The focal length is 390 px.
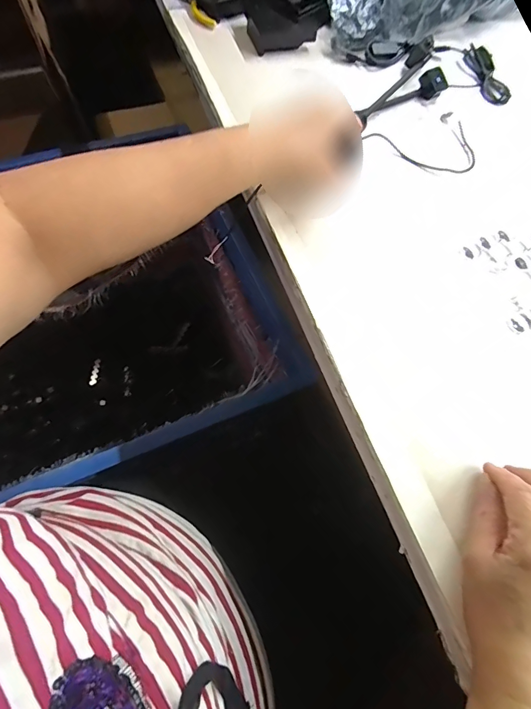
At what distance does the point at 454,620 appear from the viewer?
25.2cm

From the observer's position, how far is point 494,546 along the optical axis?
0.800ft

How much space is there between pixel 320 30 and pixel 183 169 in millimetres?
415

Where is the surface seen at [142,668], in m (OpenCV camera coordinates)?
(-0.078, 0.199, 0.249)

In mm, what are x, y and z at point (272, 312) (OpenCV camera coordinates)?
(11, -70, 653)

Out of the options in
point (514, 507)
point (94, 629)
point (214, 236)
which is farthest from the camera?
point (214, 236)

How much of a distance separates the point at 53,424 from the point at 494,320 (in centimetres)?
91.9

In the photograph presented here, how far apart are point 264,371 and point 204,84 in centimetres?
40.2

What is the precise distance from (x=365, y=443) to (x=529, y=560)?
0.121 m

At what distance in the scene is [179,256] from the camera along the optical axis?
3.666 feet

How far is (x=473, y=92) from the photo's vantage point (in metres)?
0.510

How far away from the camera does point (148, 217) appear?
300 mm

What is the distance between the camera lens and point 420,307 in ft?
1.316

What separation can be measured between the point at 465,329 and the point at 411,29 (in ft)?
1.517

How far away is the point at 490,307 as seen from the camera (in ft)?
1.228

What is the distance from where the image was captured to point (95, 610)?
229 millimetres

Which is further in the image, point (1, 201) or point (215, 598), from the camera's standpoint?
point (215, 598)

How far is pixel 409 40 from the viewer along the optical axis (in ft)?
1.776

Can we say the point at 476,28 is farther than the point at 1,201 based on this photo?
Yes

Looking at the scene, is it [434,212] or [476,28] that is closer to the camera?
[434,212]

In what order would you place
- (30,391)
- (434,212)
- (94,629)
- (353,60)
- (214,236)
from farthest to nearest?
(30,391)
(214,236)
(353,60)
(434,212)
(94,629)

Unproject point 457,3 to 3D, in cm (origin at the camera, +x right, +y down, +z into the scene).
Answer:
(26.2, -47.8, 53.4)

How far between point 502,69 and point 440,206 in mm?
283
